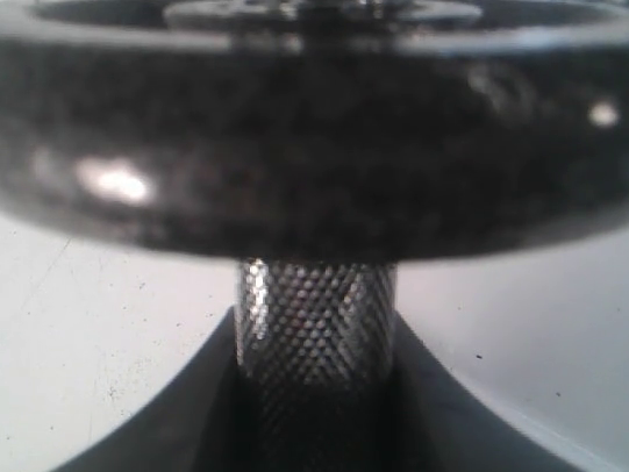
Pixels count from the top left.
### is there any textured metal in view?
yes, there's a shiny piece with a crosshatched texture in the middle.

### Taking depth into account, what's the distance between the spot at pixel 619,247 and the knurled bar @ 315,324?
6.7 inches

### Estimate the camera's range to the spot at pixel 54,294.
11.6 inches

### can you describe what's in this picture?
a big, glossy black round piece fills the top of the view, with a silvery crosshatched cylinder below it. dark, blurry shapes sit around the lower part of the cylinder. behind it all is a pale, whitish surface with small dark specks and scratches.

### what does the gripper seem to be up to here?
maybe gripping or reaching for a dumbbell-like object

